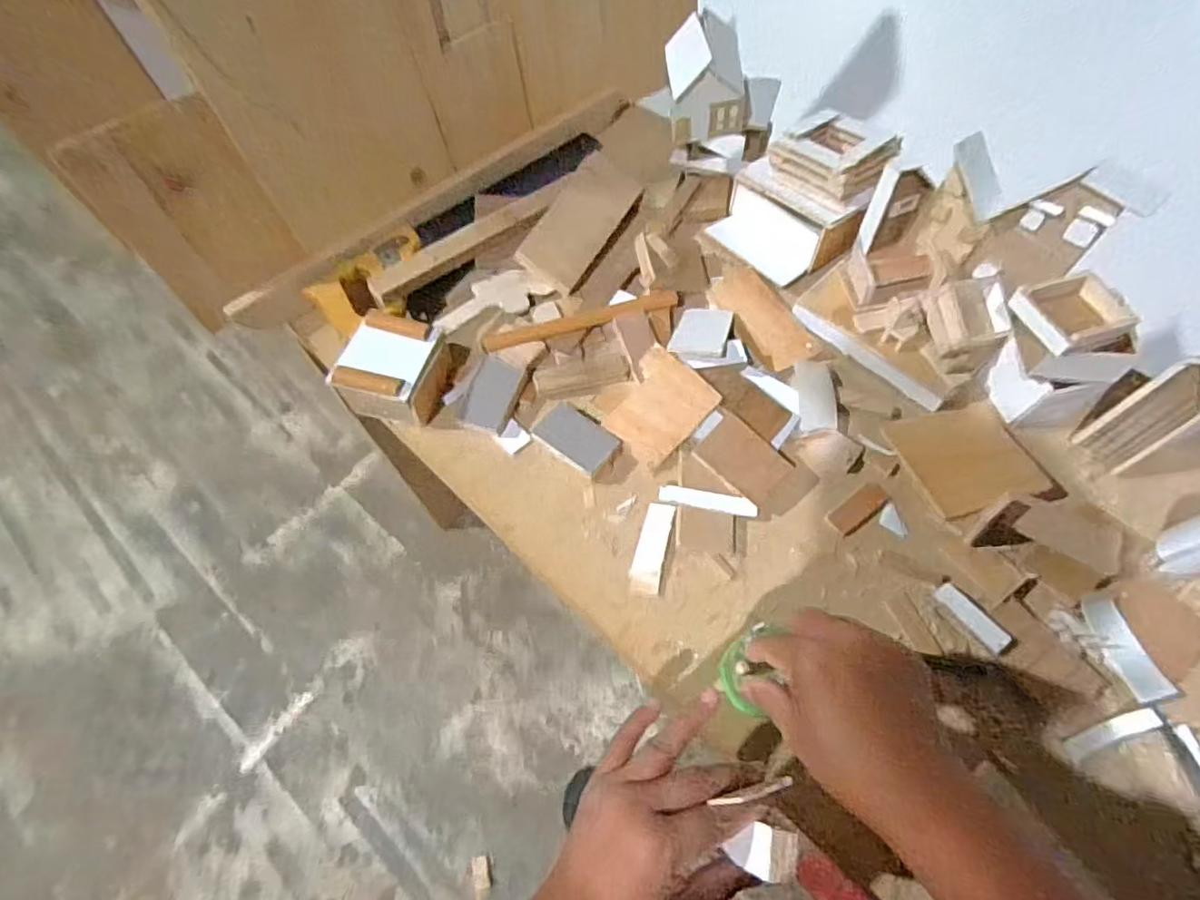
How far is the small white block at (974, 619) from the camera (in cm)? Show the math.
Edges: (937, 586), (1007, 651)
True size ≈ 7.4 cm
Size in pixels = √((1007 − 937)² + (651 − 586)²) = 96 px
Focal length ≈ 580 px
Distance from the camera = focal length × true size ÷ size in pixels = 580 × 7.4 ÷ 96 = 44.7 cm
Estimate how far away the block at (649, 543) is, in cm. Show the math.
Edges: (660, 503), (642, 593)
True size ≈ 7.9 cm
Size in pixels = √((660 − 642)² + (593 − 503)²) = 92 px
Distance from the camera = focal length × true size ÷ size in pixels = 580 × 7.9 ÷ 92 = 49.8 cm
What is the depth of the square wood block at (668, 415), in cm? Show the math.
Edges: (694, 370), (624, 447)
True size ≈ 9.6 cm
Size in pixels = √((694 − 624)² + (447 − 370)²) = 104 px
Distance from the camera = focal length × true size ÷ size in pixels = 580 × 9.6 ÷ 104 = 53.5 cm
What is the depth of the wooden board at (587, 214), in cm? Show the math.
Edges: (621, 169), (538, 277)
True size ≈ 15.2 cm
Size in pixels = √((621 − 538)² + (277 − 169)²) = 136 px
Distance from the camera = focal length × true size ÷ size in pixels = 580 × 15.2 ÷ 136 = 64.8 cm
